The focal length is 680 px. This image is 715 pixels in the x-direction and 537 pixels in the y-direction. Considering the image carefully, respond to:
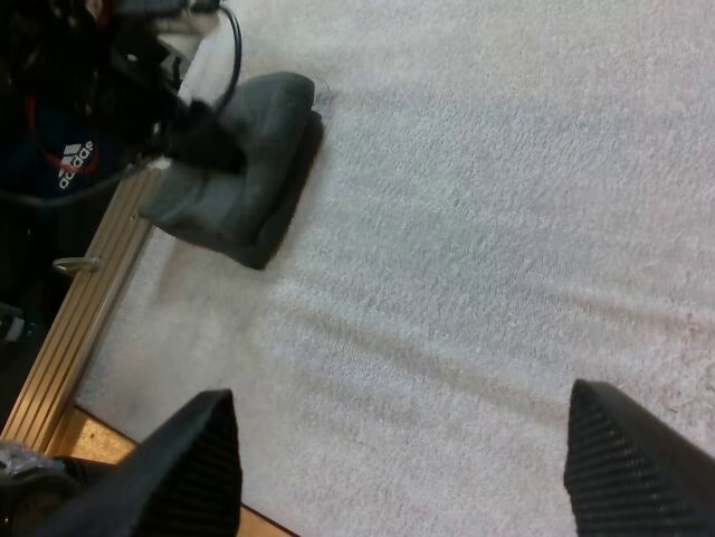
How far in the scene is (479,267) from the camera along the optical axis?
44.9 centimetres

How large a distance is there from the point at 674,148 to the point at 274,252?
31.4 centimetres

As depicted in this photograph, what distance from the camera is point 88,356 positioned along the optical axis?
680mm

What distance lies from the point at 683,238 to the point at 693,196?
26 millimetres

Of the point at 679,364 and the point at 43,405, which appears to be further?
the point at 43,405

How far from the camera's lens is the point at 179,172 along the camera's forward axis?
2.029 ft

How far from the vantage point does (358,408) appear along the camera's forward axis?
0.464 metres

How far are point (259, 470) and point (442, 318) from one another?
0.176 meters

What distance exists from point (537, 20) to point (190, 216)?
0.318m

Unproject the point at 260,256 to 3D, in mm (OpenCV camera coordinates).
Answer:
(-88, -19, 569)

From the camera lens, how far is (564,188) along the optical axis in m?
0.434

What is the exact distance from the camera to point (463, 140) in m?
0.498

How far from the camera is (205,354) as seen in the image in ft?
1.899

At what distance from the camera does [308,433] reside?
48.0cm

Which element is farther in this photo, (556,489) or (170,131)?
(170,131)

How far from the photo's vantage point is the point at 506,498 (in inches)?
15.08

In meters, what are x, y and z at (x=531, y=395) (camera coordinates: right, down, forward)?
(0.096, 0.068, 0.396)

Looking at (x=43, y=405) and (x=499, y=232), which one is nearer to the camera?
(x=499, y=232)

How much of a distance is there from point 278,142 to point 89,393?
309 mm

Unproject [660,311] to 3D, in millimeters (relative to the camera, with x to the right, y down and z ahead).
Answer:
(160, 18, 371)

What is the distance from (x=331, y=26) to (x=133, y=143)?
0.234 m
